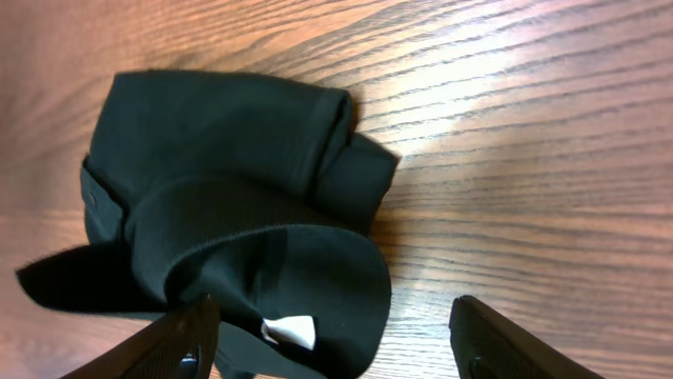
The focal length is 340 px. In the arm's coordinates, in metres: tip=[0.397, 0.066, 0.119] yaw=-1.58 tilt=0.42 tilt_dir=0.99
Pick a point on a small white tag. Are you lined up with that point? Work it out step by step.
Small white tag: pixel (290, 330)
Spot straight below the gripper: (407, 205)
Error right in the image ≈ -0.050 m
Error up in the image ≈ -0.061 m
Image right, in the arm's axes = (cos(yaw), sin(yaw)) = (cos(-1.58), sin(-1.58)) = (-0.009, -1.000)
Image up, in the arm's axes = (-sin(yaw), cos(yaw)) = (1.000, -0.009)
Move = error right × image right + error up × image up = -0.050 × (-0.009, -1.000) + (-0.061) × (1.000, -0.009) = (-0.061, 0.051) m
New position = tip + move = (0.397, 0.066) + (-0.061, 0.051) = (0.336, 0.117) m
Length of the move = √((-0.061)² + 0.051²) = 0.080 m
Lined up (within 0.02 m)? 0.080 ≥ 0.02, so no
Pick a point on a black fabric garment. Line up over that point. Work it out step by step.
Black fabric garment: pixel (237, 183)
Spot straight below the gripper: (407, 205)
Error right in the image ≈ -0.084 m
Error up in the image ≈ 0.017 m
Image right, in the arm's axes = (cos(yaw), sin(yaw)) = (cos(-1.58), sin(-1.58)) = (-0.009, -1.000)
Image up, in the arm's axes = (-sin(yaw), cos(yaw)) = (1.000, -0.009)
Move = error right × image right + error up × image up = -0.084 × (-0.009, -1.000) + 0.017 × (1.000, -0.009) = (0.018, 0.084) m
New position = tip + move = (0.397, 0.066) + (0.018, 0.084) = (0.415, 0.150) m
Length of the move = √(0.018² + 0.084²) = 0.086 m
Lined up before moving (within 0.02 m)? 0.086 ≥ 0.02, so no
